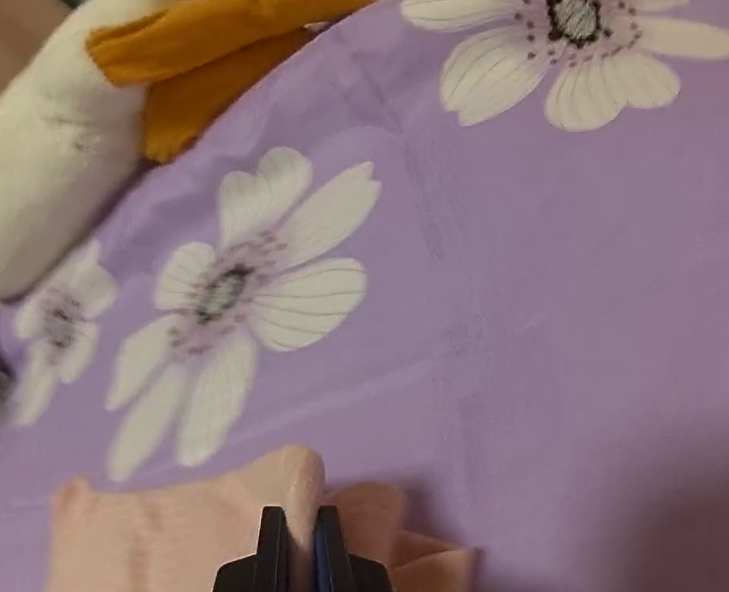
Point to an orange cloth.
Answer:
[221, 37]

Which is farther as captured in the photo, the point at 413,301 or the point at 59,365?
the point at 59,365

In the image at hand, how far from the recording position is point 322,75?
0.35 m

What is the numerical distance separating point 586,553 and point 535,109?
245mm

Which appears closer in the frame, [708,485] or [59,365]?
[708,485]

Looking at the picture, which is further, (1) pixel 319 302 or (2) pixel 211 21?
(2) pixel 211 21

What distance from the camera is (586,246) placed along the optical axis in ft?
0.62

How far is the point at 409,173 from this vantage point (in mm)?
296

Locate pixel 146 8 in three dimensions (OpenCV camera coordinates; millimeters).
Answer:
(-187, -285, 370)

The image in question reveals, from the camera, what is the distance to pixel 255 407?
0.23m

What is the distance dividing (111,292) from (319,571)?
44.8cm

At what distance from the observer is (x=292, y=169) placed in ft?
1.22

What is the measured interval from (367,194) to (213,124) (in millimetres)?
190

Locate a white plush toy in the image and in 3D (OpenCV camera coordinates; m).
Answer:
(39,147), at (-0.300, -0.161, 0.381)

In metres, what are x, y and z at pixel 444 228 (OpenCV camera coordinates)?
(0.041, -0.035, 0.244)

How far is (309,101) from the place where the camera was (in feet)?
1.16

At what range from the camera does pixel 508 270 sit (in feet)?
0.67

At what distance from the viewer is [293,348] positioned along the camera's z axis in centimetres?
24.8

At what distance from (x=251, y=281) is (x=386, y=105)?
0.16 m
